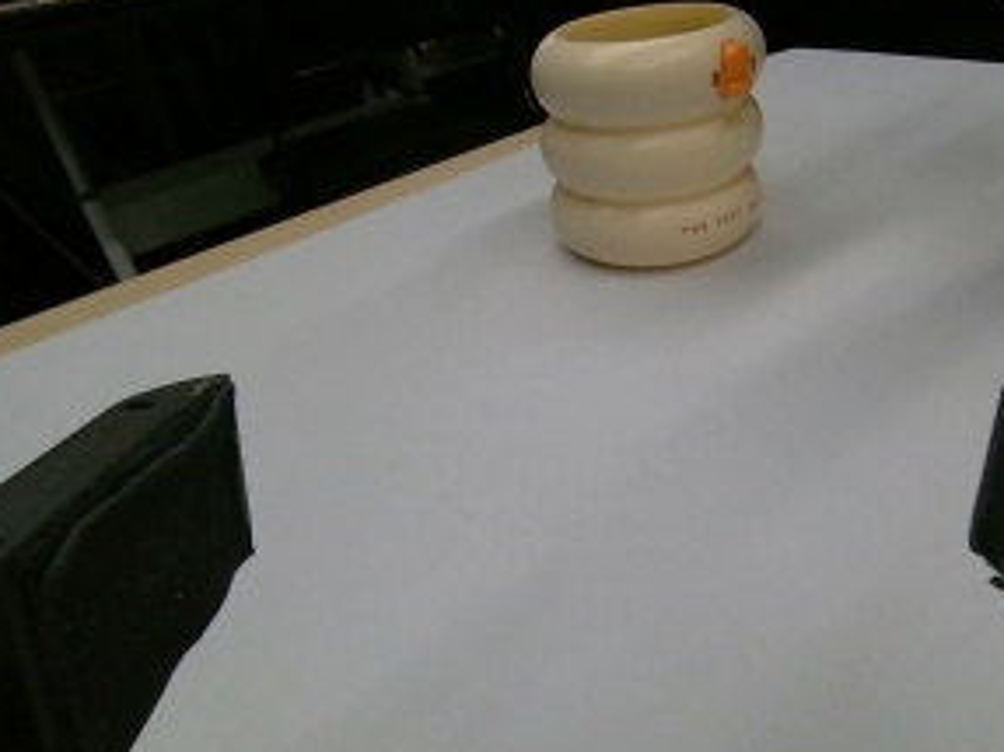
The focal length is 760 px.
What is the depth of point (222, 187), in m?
1.61
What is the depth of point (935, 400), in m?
0.26
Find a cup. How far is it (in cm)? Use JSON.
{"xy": [645, 71], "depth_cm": 30.6}
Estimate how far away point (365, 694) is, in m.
0.19
